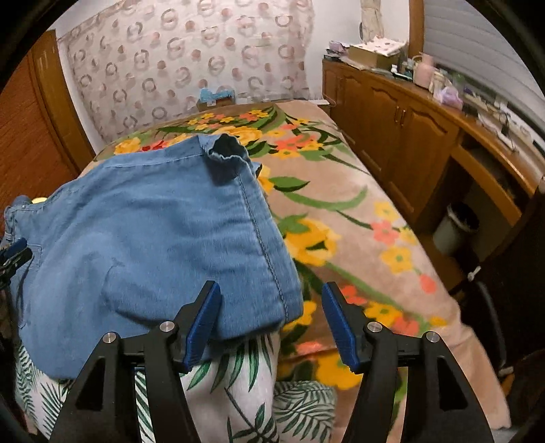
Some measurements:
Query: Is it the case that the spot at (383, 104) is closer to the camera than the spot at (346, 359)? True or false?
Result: false
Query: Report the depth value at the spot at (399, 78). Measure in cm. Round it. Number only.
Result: 90
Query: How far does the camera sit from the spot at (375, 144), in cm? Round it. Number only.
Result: 116
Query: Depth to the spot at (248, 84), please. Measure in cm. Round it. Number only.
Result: 148
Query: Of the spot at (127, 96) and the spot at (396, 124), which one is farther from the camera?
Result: spot at (127, 96)
